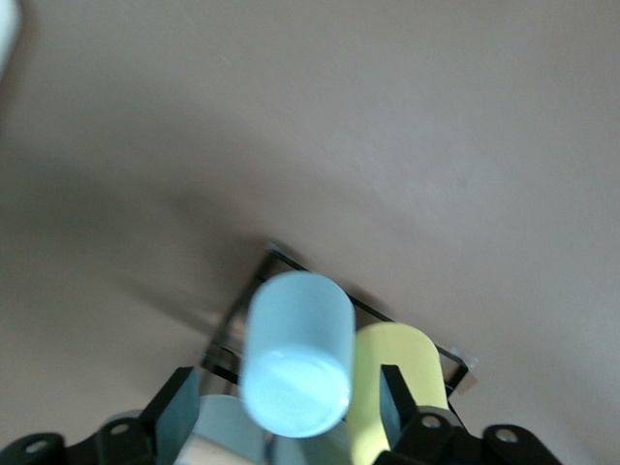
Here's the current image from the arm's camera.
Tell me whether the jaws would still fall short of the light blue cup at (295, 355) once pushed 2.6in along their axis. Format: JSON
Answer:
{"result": false}
